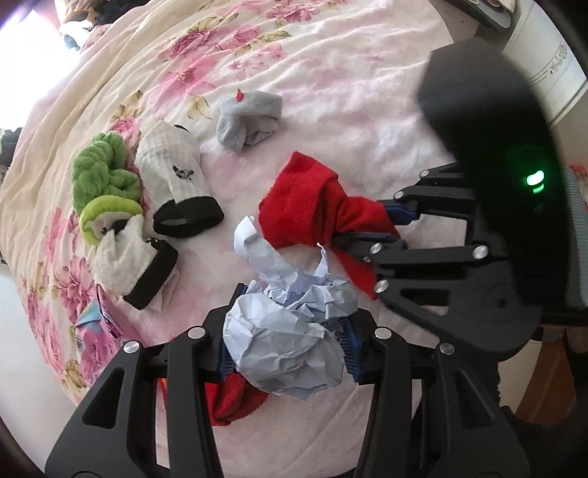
> Work out how far the paper wad at (287, 349) is from the camera's viewpoint.
62mm
> Not the pixel distance, the real one: how far is the paper wad at (287, 349) from the point at (400, 293)?
64mm
> What distance is there between the point at (194, 193) and the point at (413, 313)?
169mm
> Give me the range from the camera to the point at (194, 193).
169mm
